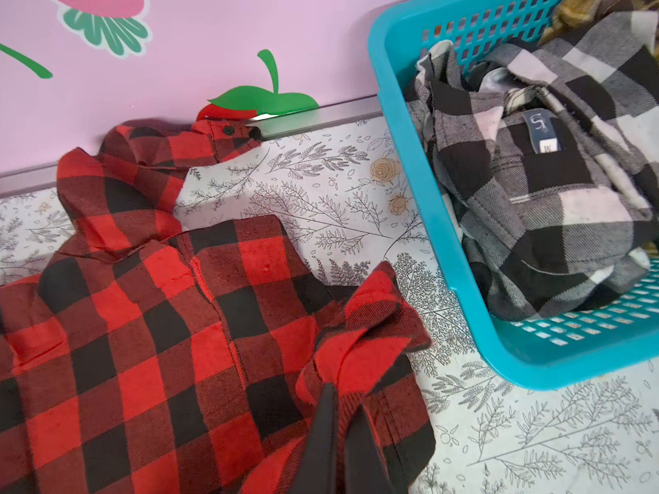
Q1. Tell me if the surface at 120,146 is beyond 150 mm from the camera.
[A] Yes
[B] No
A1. [A] Yes

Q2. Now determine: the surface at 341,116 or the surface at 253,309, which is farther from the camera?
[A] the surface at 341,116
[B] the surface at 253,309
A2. [A] the surface at 341,116

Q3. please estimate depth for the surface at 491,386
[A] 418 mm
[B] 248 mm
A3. [B] 248 mm

